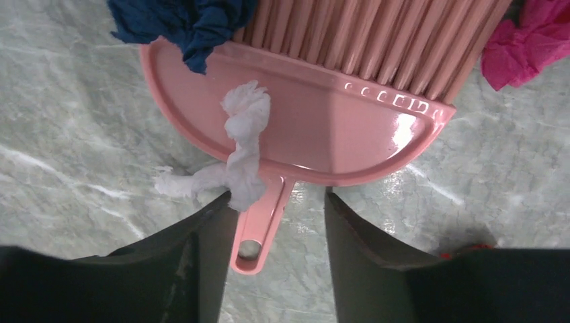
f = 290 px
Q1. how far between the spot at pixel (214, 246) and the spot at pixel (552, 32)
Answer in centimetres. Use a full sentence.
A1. The distance of the spot at pixel (214, 246) from the spot at pixel (552, 32) is about 12.5 centimetres.

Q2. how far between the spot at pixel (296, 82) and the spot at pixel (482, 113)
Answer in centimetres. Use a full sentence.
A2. The distance of the spot at pixel (296, 82) from the spot at pixel (482, 113) is about 8.0 centimetres.

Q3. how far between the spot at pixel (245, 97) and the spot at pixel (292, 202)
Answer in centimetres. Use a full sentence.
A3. The distance of the spot at pixel (245, 97) from the spot at pixel (292, 202) is about 6.6 centimetres.

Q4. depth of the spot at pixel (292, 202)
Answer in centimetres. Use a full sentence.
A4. Along the camera's viewing axis, the spot at pixel (292, 202) is 15.5 centimetres out.

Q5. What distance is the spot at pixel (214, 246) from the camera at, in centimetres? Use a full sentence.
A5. From where the picture was taken, the spot at pixel (214, 246) is about 10.3 centimetres away.

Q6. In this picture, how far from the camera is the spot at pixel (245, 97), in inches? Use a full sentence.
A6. The camera is separated from the spot at pixel (245, 97) by 4.3 inches.

